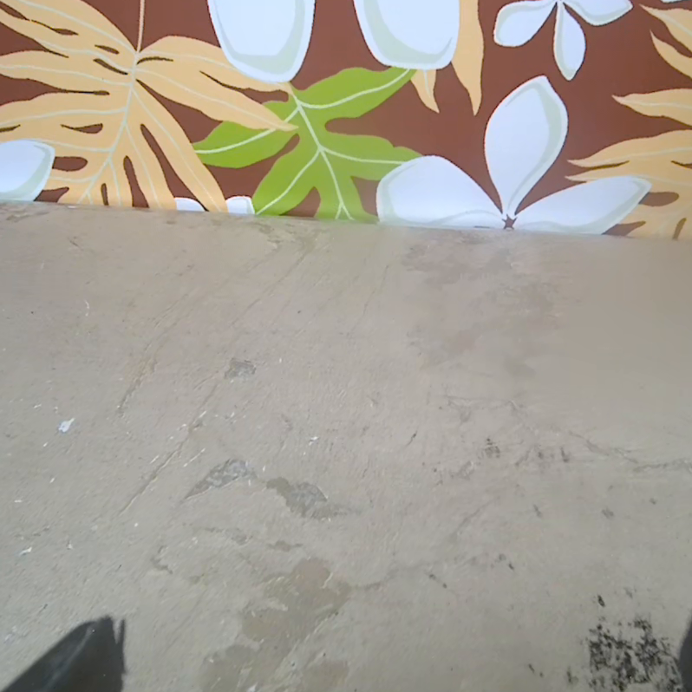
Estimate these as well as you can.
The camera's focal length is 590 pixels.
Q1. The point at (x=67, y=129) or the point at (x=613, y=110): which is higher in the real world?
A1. It's the point at (x=613, y=110).

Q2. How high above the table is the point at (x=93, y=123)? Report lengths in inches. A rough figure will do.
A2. Its height is 2 in.

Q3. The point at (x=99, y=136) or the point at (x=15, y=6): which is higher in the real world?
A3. It's the point at (x=15, y=6).

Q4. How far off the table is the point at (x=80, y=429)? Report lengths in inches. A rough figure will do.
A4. Its height is 0 in.

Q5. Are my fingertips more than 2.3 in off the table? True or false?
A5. True

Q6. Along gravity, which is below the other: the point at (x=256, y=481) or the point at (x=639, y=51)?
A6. The point at (x=256, y=481) is lower.

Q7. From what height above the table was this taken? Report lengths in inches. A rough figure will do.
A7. The camera is at 8 in.

